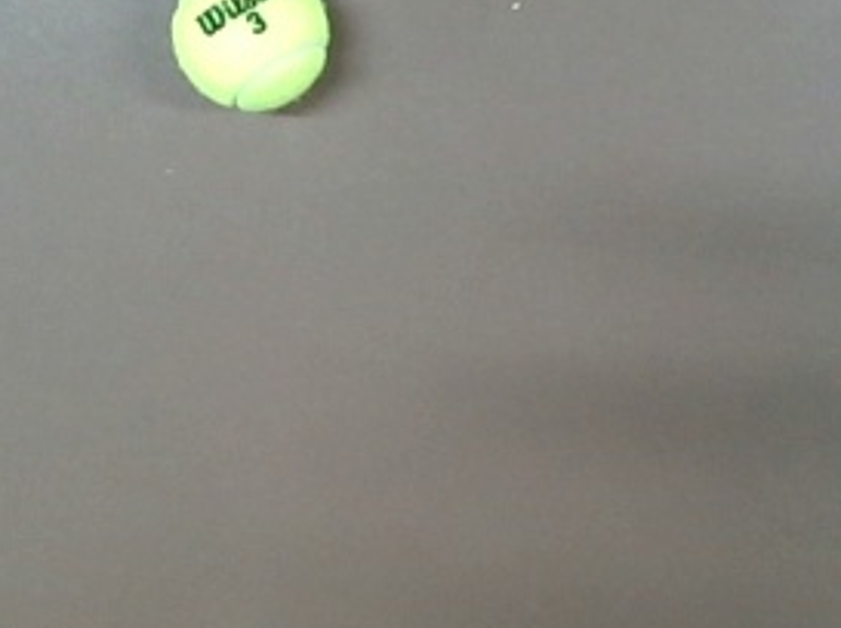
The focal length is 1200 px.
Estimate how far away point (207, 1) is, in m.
0.508
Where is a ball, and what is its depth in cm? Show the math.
Position in the image: (247, 26)
Edges: (174, 32), (328, 32)
Size in pixels = 328 - 174 = 154 px
Physical size: about 6.6 cm
Distance from the camera = focal length * physical size / size in pixels = 1200 * 6.6 / 154 = 51.4 cm
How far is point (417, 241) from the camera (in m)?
0.587
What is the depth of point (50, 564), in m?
0.611
